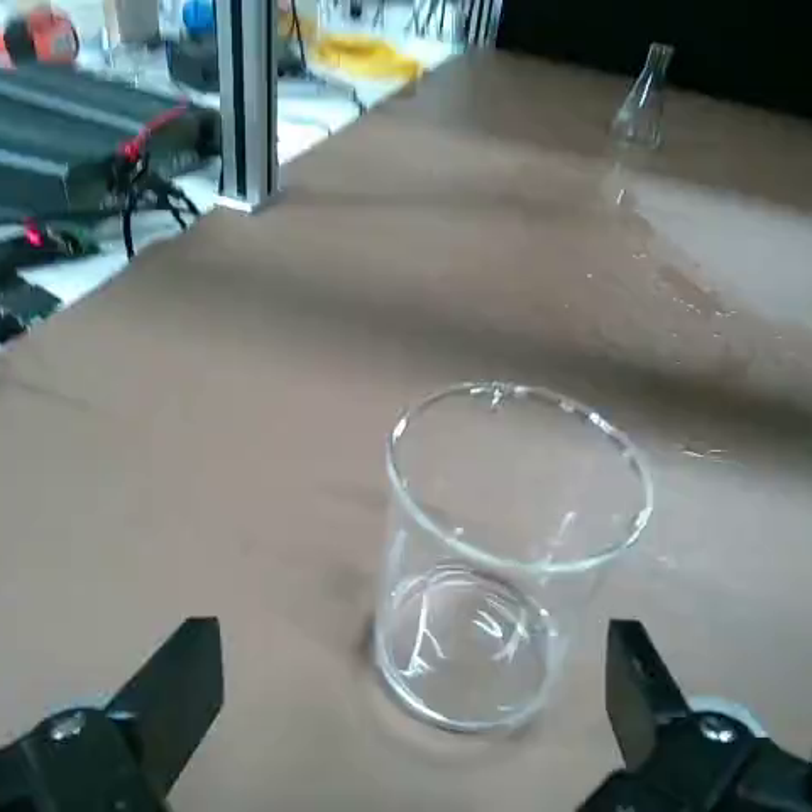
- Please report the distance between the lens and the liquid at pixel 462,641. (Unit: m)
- Somewhere near 0.283 m.
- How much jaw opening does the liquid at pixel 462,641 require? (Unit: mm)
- 80 mm
